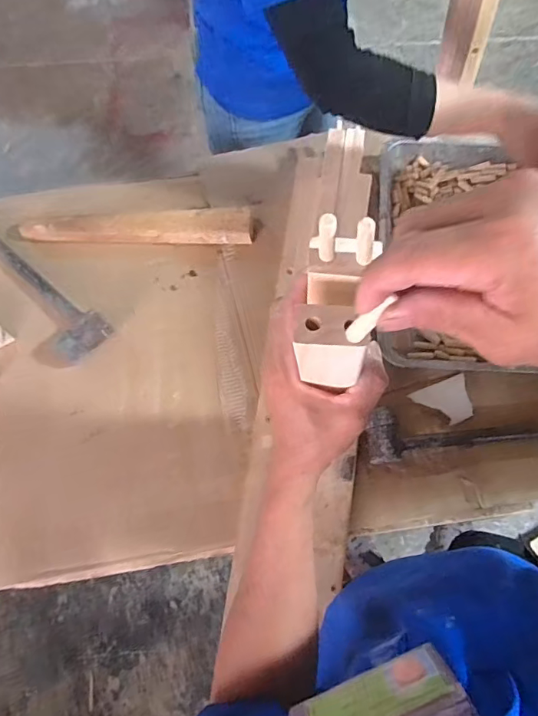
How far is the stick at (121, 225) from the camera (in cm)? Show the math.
Endpoints: (17, 226), (256, 226)
True span ~ 38.2 cm
Span in pixels = 256 - 17 = 239 px
Focal length ~ 480 px
Depth = focal length * true span / span in pixels = 480 * 38.2 / 239 = 76.7 cm
